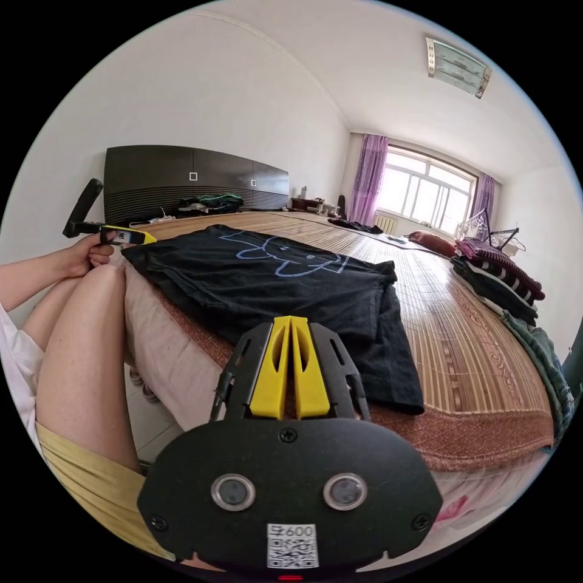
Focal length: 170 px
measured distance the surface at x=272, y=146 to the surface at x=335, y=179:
2.79 meters.
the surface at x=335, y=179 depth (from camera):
4.12 meters.
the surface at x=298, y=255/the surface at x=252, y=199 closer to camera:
The surface at x=298, y=255.
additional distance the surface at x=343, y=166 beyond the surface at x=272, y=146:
2.14 meters.
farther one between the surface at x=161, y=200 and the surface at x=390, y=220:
The surface at x=390, y=220.
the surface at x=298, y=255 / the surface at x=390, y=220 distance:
5.02 meters.
